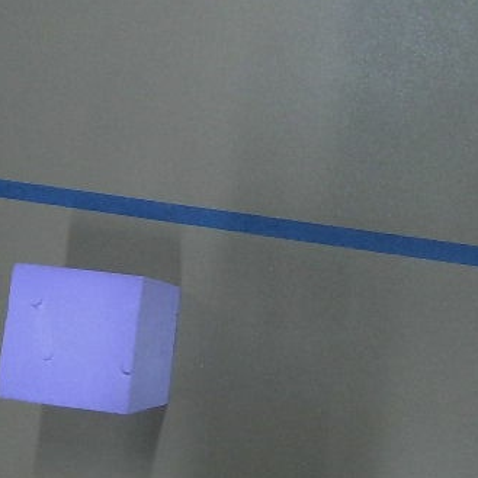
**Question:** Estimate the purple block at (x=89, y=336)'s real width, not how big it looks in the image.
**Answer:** roughly 80 mm

